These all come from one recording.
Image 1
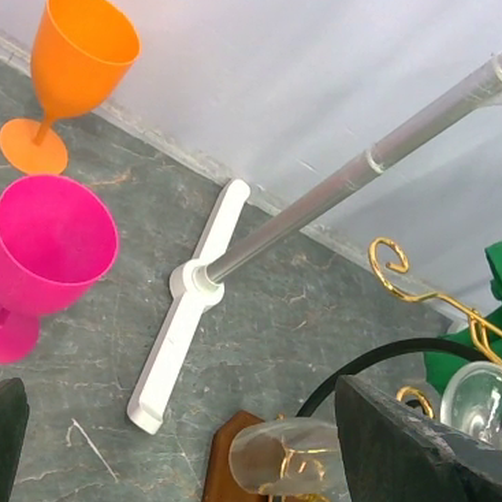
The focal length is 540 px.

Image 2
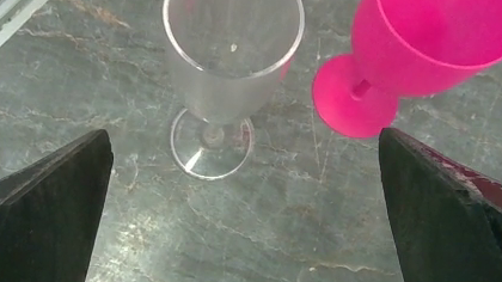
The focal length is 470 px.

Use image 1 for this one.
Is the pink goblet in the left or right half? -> Left.
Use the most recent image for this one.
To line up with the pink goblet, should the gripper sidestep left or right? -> Right.
